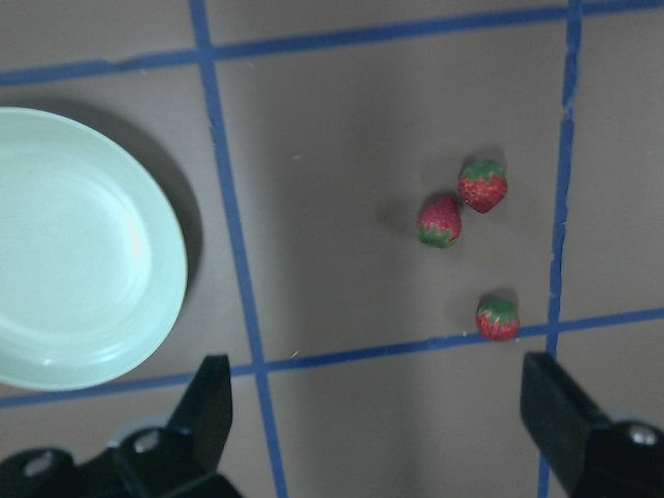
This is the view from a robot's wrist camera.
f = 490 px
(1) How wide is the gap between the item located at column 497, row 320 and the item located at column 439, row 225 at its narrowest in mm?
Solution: 65
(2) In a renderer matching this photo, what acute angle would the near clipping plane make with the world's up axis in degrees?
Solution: 69
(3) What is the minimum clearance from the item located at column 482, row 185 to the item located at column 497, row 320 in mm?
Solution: 76
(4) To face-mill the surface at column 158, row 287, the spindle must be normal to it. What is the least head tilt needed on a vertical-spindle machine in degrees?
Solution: 24
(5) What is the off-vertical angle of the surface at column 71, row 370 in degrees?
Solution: 51
